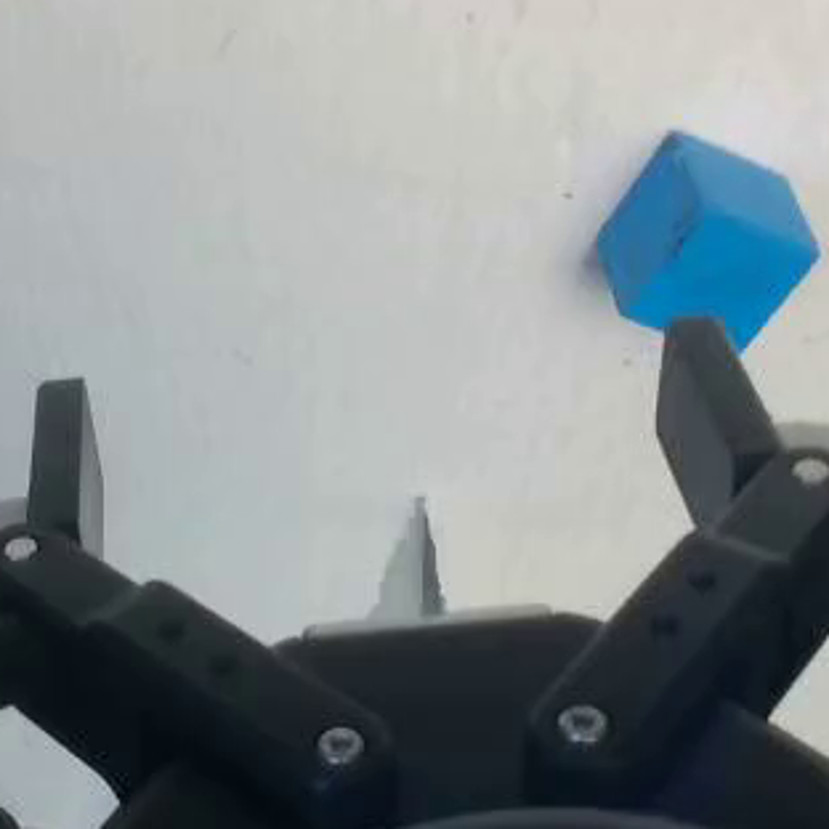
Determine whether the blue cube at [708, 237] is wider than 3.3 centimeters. Yep
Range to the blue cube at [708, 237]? It's roughly 54.1 centimeters from the lens.
